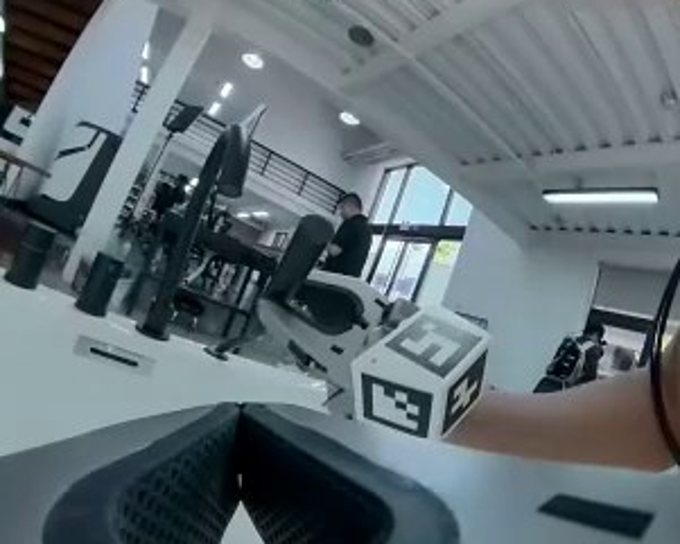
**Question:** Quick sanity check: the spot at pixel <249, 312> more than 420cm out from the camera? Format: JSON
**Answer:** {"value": false}

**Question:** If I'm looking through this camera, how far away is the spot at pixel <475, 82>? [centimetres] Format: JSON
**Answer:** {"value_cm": 282.7}

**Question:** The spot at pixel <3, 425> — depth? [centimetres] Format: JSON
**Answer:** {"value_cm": 29.6}

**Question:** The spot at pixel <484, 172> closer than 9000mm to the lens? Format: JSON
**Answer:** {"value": true}

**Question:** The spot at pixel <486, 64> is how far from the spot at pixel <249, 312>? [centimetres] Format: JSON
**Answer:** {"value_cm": 285.9}

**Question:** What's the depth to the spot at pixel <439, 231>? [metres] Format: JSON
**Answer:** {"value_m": 6.182}

